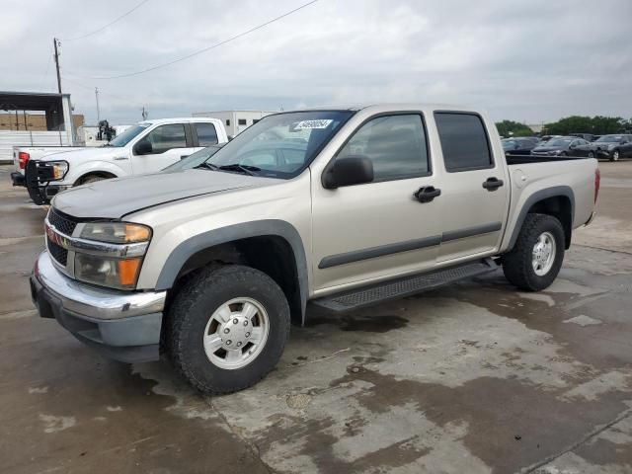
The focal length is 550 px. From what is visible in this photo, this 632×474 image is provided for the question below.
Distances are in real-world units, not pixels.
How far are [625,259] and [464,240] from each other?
3.71m

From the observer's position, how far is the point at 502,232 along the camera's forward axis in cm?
496

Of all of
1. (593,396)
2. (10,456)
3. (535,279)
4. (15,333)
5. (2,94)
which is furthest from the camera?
(2,94)

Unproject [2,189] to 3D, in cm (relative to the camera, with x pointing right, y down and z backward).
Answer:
(-969, -148, -1698)

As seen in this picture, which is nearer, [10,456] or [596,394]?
[10,456]

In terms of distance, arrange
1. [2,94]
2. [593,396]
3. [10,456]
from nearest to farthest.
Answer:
[10,456] → [593,396] → [2,94]

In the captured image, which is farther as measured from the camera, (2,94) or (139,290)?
(2,94)

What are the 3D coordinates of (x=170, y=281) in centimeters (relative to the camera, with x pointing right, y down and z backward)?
(-81, 25, -304)

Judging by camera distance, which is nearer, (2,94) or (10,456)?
(10,456)

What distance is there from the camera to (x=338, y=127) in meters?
3.88

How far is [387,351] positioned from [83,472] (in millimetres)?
2210

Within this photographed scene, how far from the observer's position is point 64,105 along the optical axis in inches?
1098

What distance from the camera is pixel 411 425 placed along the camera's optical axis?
10.0 ft

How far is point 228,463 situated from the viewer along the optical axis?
2.73 meters

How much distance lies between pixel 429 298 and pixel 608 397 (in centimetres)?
215

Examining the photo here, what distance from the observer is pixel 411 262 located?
429 cm

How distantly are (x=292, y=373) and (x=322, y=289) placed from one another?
60 centimetres

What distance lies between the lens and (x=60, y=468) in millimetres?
2688

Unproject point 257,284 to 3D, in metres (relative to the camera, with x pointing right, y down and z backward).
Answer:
(-0.36, 0.29, -3.35)

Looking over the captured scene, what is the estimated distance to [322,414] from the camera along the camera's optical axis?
3.18 meters

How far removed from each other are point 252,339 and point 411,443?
1151 mm

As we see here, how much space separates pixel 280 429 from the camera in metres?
3.03

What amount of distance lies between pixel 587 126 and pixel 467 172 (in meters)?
62.3
